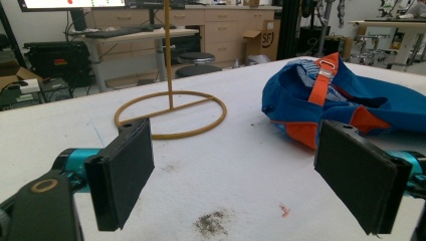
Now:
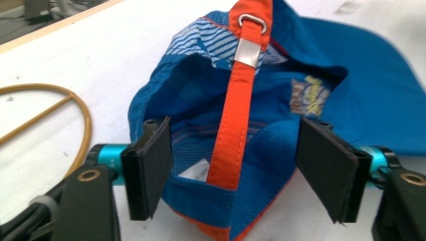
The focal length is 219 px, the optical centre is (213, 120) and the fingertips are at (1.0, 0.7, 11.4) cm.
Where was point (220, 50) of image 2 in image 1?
[310, 70]
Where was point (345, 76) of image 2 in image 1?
[385, 102]
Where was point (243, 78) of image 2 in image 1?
[323, 80]
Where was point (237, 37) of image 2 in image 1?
[319, 67]
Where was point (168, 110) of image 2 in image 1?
[278, 96]
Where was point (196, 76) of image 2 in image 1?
[295, 81]
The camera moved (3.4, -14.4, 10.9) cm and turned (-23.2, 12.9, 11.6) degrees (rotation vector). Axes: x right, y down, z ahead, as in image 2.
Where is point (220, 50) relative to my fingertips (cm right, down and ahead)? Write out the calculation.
Same point in image 1: (310, 70)
Lens distortion: small
Without the rotation = (310, 70) rotated by (23.2, -12.9, -11.6) degrees = (246, -49)
Shift in y = -49 − 50 = -99 px
Pixels from centre = -49 − 120 = -169 px
Depth = (focal length × move down − pixels from centre × move ahead) / shift = (219 × (-14.4) − (-169) × 10.9) / (-99) = (-3153.6 − (-1842.1)) / (-99) = -1311.5 / (-99) = 13.2 cm
Right of the camera = (x − centre x) × depth / focal length = (220 − 213) × 13.2 / 219 = 0.4 cm
Down from the camera = (y − centre y) × depth / focal length = (50 − 120) × 13.2 / 219 = -4.2 cm
From the fingertips = (right, down, depth) − fingertips = (0.4, -4.2, 13.2) − (1.0, 0.7, 11.4) = (-0.6, -4.9, 1.8) cm
Would the fingertips close on that exact spot? no
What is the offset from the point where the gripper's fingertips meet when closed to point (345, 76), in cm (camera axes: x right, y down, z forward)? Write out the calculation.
Same point in image 1: (385, 102)
Lens distortion: small
Without the rotation = (385, 102) rotated by (23.2, -12.9, -11.6) degrees = (319, -17)
Shift in y = -17 − 76 = -93 px
Pixels from centre = -17 − 120 = -137 px
Depth = (focal length × move down − pixels from centre × move ahead) / shift = (219 × (-14.4) − (-137) × 10.9) / (-93) = (-3153.6 − (-1493.3)) / (-93) = -1660.3 / (-93) = 17.9 cm
Right of the camera = (x − centre x) × depth / focal length = (345 − 213) × 17.9 / 219 = 10.8 cm
Down from the camera = (y − centre y) × depth / focal length = (76 − 120) × 17.9 / 219 = -3.6 cm
From the fingertips = (right, down, depth) − fingertips = (10.8, -3.6, 17.9) − (1.0, 0.7, 11.4) = (9.8, -4.3, 6.5) cm
Would the fingertips close on that exact spot? no
